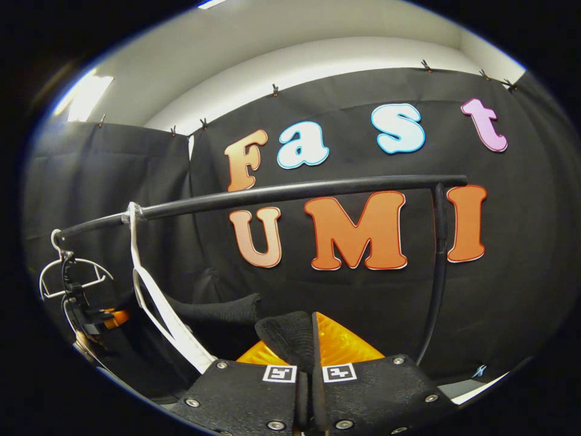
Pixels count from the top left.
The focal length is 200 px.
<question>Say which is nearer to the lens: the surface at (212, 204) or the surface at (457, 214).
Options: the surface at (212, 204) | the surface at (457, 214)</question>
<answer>the surface at (212, 204)</answer>
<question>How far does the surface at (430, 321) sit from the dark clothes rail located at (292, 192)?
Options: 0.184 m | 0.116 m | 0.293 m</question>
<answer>0.293 m</answer>
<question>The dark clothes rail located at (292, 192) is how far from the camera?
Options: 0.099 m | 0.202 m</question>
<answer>0.202 m</answer>
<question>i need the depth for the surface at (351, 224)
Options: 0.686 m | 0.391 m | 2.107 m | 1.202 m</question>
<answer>0.686 m</answer>
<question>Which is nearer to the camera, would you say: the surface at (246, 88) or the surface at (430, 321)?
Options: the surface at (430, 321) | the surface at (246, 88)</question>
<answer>the surface at (430, 321)</answer>
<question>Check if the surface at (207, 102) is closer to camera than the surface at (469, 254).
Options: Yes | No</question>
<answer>No</answer>
